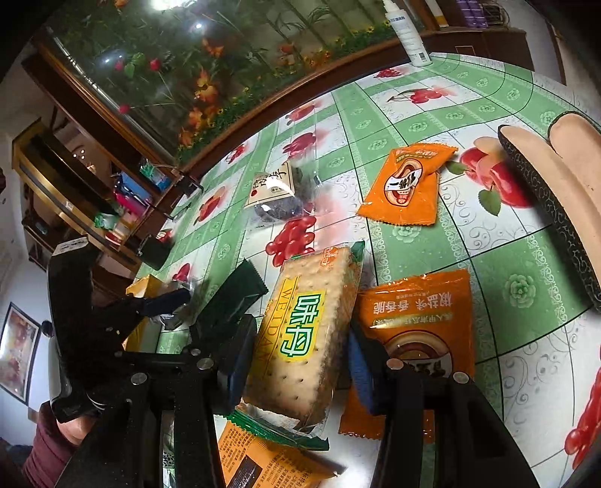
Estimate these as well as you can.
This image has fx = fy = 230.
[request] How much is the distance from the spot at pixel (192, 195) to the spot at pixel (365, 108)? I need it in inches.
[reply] Approximately 19 in.
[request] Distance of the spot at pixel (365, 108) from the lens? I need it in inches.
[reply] Approximately 11 in.
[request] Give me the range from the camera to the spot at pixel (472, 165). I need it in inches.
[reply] Approximately 5 in.
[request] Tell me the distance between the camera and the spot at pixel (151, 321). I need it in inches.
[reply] Approximately 10 in.
